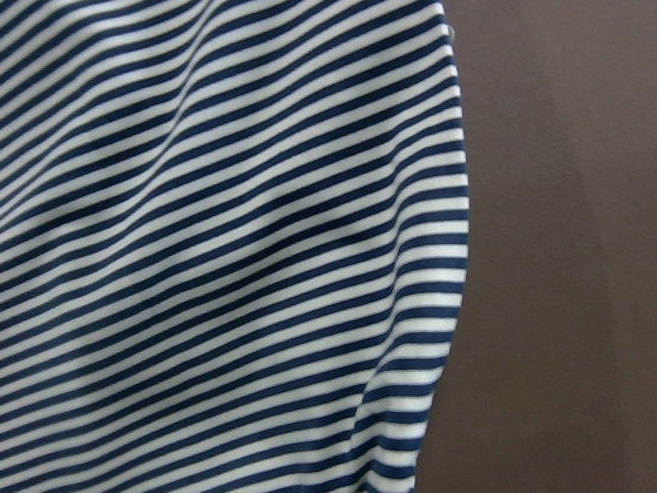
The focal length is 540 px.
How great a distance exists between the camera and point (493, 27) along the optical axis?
6.84 inches

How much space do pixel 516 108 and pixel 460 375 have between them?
0.288ft

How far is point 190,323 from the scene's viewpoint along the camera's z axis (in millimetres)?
184

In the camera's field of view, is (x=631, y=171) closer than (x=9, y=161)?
Yes

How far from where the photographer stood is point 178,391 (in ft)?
0.614

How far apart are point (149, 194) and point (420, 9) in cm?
10.4

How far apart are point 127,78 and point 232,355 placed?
3.85 inches

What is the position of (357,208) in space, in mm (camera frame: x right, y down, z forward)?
(9, -12, 172)

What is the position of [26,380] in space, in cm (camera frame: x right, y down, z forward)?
(-10.8, 4.8, 19.5)

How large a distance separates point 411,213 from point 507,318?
0.049 m

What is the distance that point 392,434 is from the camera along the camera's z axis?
155 millimetres

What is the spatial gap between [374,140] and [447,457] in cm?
10.5

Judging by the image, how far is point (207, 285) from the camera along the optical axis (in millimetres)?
182

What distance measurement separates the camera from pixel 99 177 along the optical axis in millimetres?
185

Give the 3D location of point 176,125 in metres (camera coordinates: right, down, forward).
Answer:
(-0.050, -0.040, 0.178)

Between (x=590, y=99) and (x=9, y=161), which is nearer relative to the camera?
(x=590, y=99)

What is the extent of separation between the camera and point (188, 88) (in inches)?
6.89

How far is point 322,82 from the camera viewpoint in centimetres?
16.9

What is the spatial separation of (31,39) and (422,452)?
18.8cm

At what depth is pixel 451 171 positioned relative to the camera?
15.4 cm
